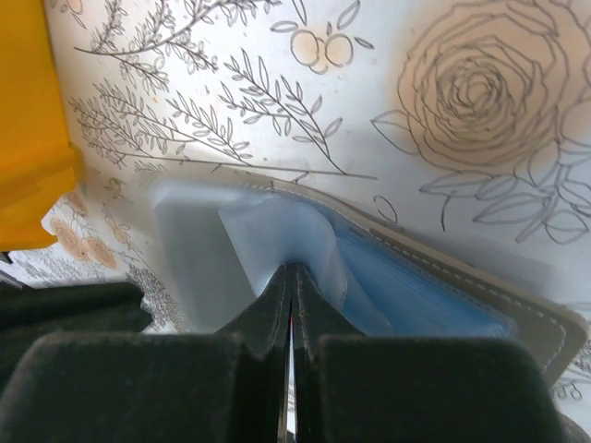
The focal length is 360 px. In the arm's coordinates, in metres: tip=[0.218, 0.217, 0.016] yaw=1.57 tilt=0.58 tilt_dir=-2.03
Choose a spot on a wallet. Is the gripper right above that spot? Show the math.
Wallet: pixel (226, 234)
Spot straight below the gripper: (299, 265)
Gap right in the picture ≈ -0.037 m
Gap up in the picture ≈ 0.003 m
Picture right, in the arm's axes = (cos(yaw), sin(yaw)) = (cos(1.57), sin(1.57)) = (0.001, 1.000)
Picture up, in the arm's axes = (-sin(yaw), cos(yaw)) = (-1.000, 0.001)
Move = gap right × picture right + gap up × picture up = -0.037 × (0.001, 1.000) + 0.003 × (-1.000, 0.001) = (-0.003, -0.037) m
Goal = tip + move = (0.218, 0.217) + (-0.003, -0.037) = (0.215, 0.180) m
Distance to move = √((-0.003)² + (-0.037)²) = 0.037 m
Lined up (within 0.02 m)? 0.037 ≥ 0.02, so no
